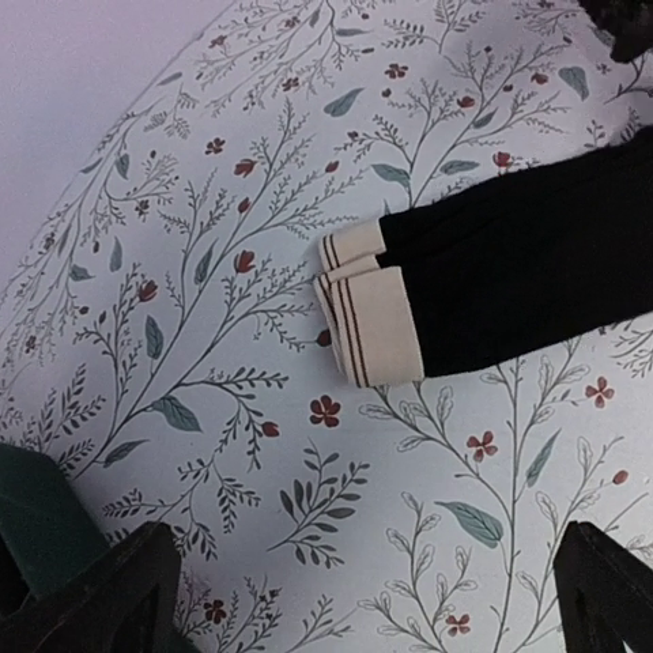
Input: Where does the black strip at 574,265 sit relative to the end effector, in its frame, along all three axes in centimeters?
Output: right by 10.6 / up by 1.7 / forward by 14.9
